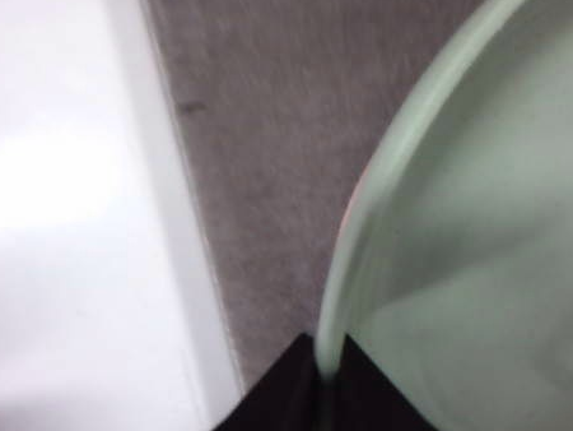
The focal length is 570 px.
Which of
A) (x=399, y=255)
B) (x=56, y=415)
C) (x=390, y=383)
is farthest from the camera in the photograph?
(x=56, y=415)

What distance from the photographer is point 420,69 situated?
231 mm

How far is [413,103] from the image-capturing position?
9.6 cm

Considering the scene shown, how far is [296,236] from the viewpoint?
0.751 ft

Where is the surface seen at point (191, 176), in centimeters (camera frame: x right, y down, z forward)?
(-3.7, -1.5, 22.8)

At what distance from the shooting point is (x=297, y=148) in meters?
0.229

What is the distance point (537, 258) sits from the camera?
15.1 cm

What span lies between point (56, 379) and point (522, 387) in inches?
6.61

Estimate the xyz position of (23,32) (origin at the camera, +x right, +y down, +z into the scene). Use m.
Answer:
(-0.100, -0.070, 0.226)

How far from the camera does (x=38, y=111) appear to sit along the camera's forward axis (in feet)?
0.742

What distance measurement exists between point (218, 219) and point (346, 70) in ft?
0.259

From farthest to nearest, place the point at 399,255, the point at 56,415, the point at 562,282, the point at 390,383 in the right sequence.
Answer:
the point at 56,415 → the point at 562,282 → the point at 399,255 → the point at 390,383

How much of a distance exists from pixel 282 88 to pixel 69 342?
5.03 inches

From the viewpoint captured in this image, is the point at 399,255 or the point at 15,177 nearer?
the point at 399,255

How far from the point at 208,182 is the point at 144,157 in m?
0.026

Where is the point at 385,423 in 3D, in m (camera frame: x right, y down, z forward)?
(0.014, 0.030, 0.083)

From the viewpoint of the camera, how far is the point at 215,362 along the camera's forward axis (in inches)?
8.95

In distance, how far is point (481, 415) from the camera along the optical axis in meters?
0.158

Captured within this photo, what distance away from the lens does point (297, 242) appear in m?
0.229

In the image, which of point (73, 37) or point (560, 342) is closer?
point (560, 342)

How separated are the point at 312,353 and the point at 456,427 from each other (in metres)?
0.070

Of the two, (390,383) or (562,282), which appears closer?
(390,383)
